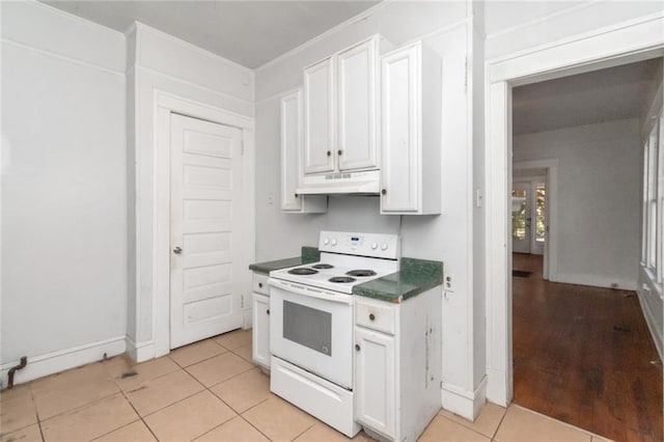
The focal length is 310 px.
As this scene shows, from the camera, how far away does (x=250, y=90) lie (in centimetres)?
342

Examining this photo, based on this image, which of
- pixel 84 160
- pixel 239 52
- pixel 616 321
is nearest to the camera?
pixel 84 160

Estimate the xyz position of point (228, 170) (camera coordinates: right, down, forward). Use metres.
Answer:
(-1.07, -0.52, 3.25)

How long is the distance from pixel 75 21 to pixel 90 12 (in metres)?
0.17

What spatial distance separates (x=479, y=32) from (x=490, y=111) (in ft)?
1.62

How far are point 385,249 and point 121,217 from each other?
2303 mm

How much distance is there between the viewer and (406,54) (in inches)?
73.1

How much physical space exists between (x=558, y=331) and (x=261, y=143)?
371 centimetres

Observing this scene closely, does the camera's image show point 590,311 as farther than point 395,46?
Yes

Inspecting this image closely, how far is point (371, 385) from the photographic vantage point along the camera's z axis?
66.7 inches

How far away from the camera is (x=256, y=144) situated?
3438mm

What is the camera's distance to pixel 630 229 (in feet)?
16.6

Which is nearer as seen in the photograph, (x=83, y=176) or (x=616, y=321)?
(x=83, y=176)

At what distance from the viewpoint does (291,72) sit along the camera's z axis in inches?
120

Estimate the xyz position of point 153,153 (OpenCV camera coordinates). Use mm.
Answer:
(-1541, -585, 2709)

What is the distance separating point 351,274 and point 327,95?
1.26 meters

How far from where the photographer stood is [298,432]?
5.90 feet

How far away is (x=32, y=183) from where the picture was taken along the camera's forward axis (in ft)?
7.68

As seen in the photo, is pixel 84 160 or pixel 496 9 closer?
pixel 496 9

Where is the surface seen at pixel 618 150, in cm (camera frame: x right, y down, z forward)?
(468, -114, 514)

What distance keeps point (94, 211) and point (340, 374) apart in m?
2.39

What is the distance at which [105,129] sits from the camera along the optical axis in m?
2.67

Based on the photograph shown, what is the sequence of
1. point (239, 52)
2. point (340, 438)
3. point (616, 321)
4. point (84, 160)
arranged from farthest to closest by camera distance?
point (616, 321) → point (239, 52) → point (84, 160) → point (340, 438)
